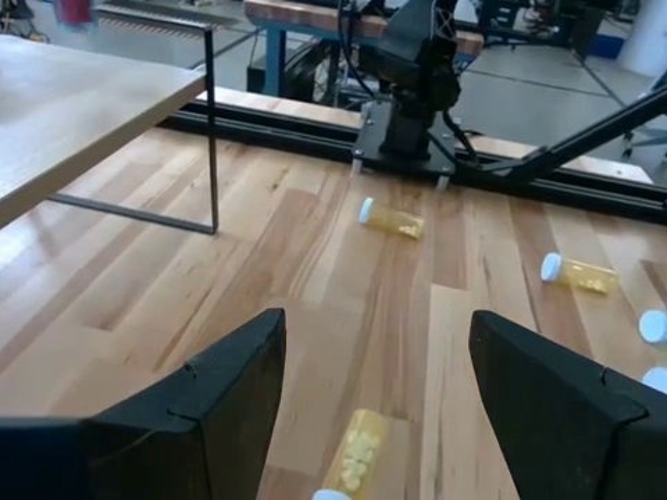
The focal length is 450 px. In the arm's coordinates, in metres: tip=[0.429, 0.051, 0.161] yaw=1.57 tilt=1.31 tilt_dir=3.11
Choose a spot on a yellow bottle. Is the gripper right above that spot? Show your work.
Yellow bottle: pixel (357, 447)
Where the gripper would land: below the image
Offset right in the image ≈ 0.016 m
Offset up in the image ≈ 0.074 m
Image right, in the arm's axes = (cos(yaw), sin(yaw)) = (cos(1.57), sin(1.57)) = (0.001, 1.000)
Image up, in the arm's axes = (-sin(yaw), cos(yaw)) = (-1.000, 0.001)
Move = offset right · image right + offset up · image up = 0.016 · (0.001, 1.000) + 0.074 · (-1.000, 0.001) = (-0.074, 0.016) m
Target = tip + move = (0.429, 0.051) + (-0.074, 0.016) = (0.355, 0.067) m
Distance to move = √((-0.074)² + 0.016²) = 0.076 m
Lined up (within 0.02 m)? 0.076 ≥ 0.02, so no
